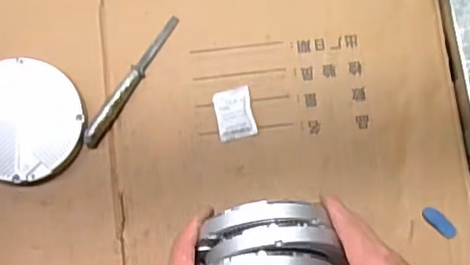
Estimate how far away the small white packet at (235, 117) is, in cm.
65.2
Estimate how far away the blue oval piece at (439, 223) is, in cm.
64.3
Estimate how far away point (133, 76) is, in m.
0.647
